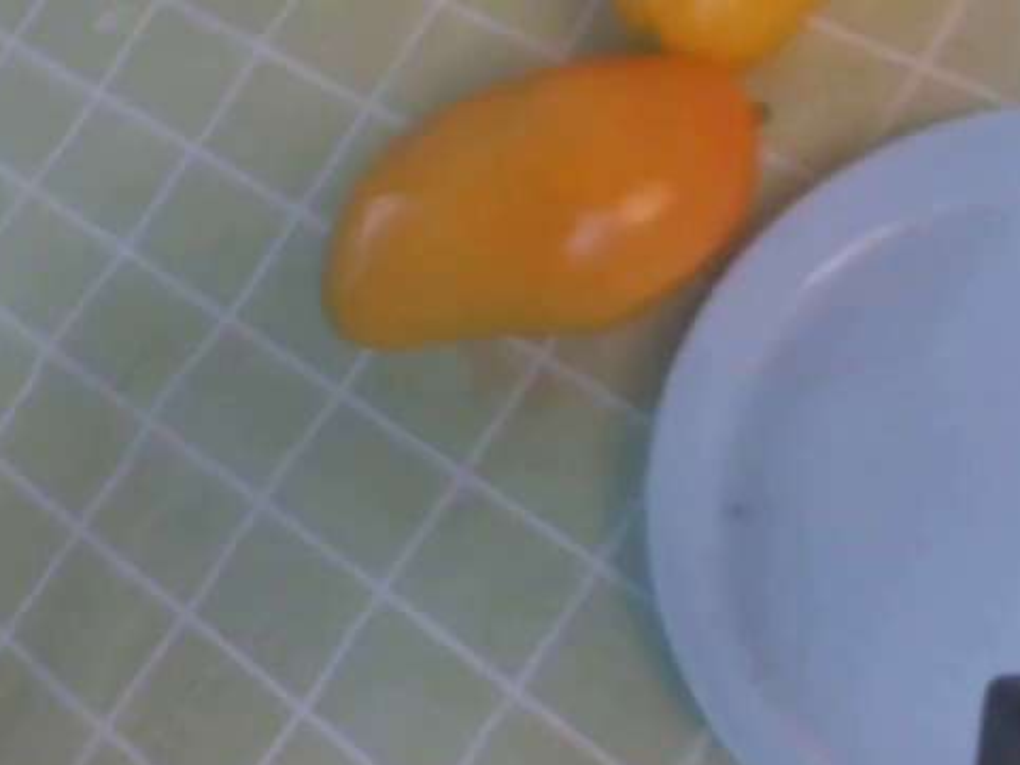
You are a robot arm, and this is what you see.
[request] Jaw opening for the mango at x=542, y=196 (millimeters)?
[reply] 65
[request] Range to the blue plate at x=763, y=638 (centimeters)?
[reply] 31.9
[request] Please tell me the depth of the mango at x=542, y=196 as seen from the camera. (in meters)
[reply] 0.318
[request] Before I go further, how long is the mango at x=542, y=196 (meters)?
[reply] 0.109
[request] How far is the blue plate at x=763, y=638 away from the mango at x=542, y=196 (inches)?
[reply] 4.8
